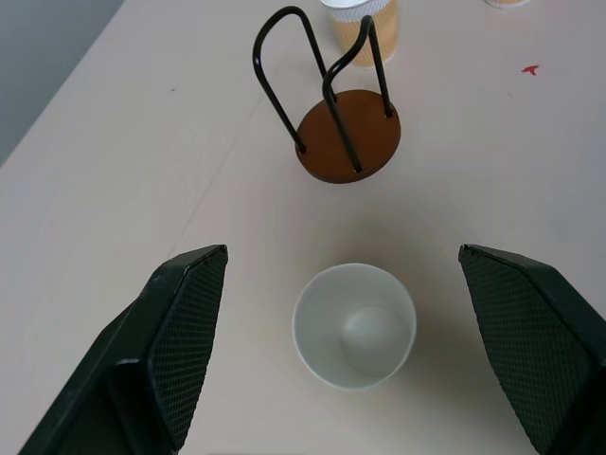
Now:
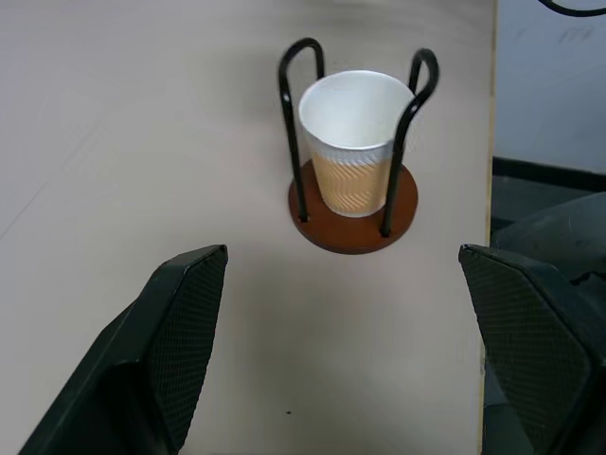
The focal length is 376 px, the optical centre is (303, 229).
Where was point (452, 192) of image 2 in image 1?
out of view
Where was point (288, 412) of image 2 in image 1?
hidden
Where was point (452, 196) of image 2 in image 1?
out of view
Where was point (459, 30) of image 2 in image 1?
out of view
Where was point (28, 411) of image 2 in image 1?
[277, 243]
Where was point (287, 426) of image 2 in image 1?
hidden
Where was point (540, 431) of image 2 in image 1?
on the gripper
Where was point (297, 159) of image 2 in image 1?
moved
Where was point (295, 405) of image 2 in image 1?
hidden
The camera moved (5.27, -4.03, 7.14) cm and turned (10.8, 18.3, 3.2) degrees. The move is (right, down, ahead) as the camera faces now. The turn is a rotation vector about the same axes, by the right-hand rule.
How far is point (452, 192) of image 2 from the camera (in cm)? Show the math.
In image 1: out of view, so can't triangulate
Depth by eye ≈ 30.8 cm
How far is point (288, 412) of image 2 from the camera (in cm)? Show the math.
In image 1: hidden, so can't triangulate
Depth by eye ≈ 22.8 cm
